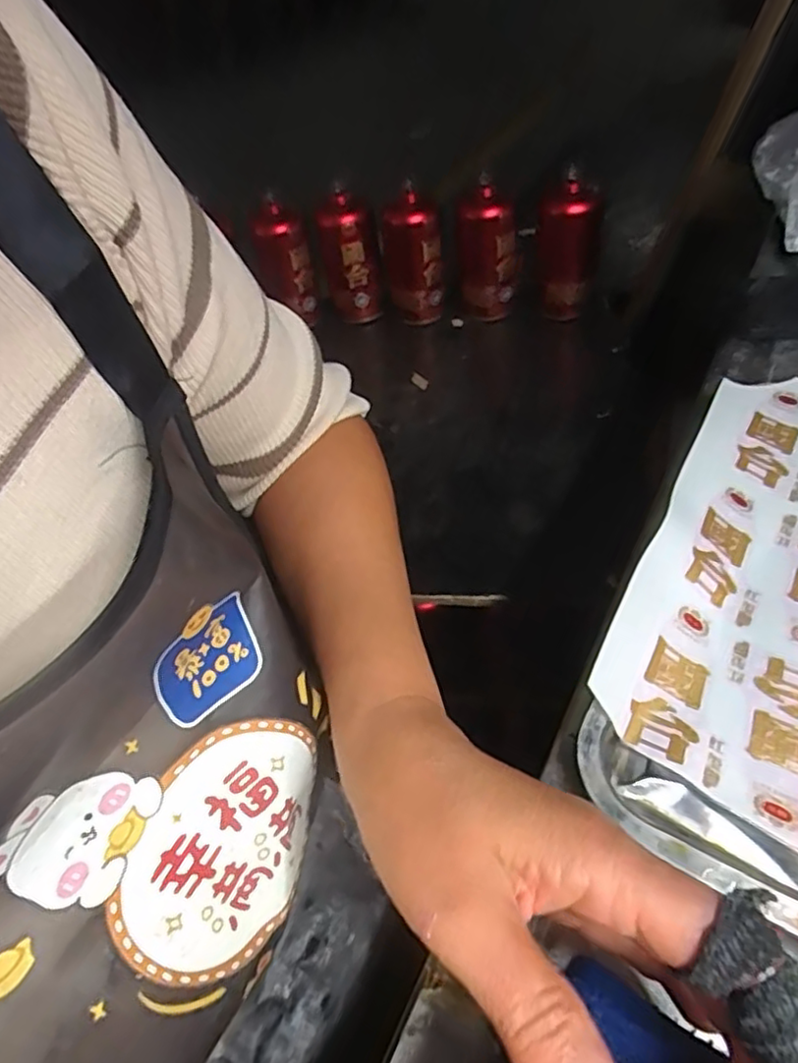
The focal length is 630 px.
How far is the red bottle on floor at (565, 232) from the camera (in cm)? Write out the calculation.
Opposite edges: (574, 164), (557, 320)
True size ≈ 20.9 cm
Size in pixels = √((574 - 557)² + (320 - 164)²) = 157 px
Depth = focal length · true size / size in pixels = 630 · 20.9 / 157 = 83.9 cm
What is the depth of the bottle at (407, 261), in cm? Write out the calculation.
Opposite edges: (406, 179), (421, 326)
True size ≈ 20.7 cm
Size in pixels = √((421 - 406)² + (326 - 179)²) = 148 px
Depth = focal length · true size / size in pixels = 630 · 20.7 / 148 = 88.1 cm
